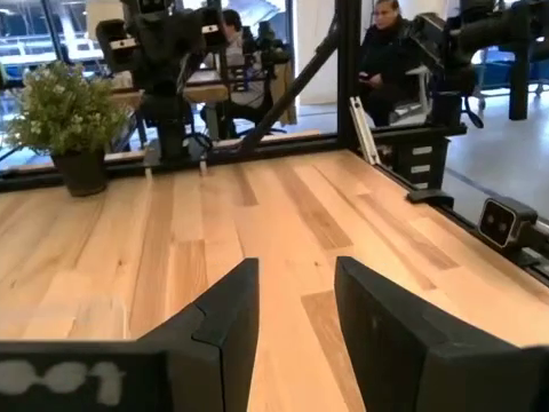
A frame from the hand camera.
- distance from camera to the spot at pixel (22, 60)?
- ~3751 mm
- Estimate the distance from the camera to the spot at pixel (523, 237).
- ~400 mm
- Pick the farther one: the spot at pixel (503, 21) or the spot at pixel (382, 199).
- the spot at pixel (503, 21)
